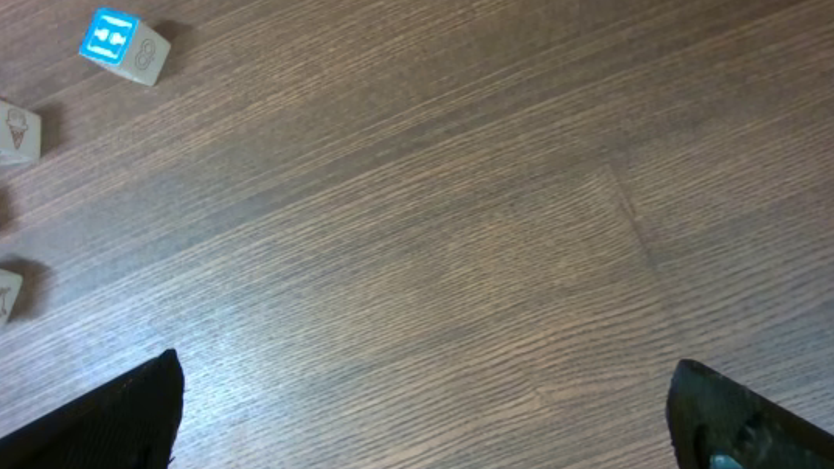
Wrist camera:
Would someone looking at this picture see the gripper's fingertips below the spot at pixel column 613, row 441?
no
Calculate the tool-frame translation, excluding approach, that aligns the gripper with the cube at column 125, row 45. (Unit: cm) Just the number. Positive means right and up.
-17.3, 3.2
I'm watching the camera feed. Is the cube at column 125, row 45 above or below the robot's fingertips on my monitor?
above
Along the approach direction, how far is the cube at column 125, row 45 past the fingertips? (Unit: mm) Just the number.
223
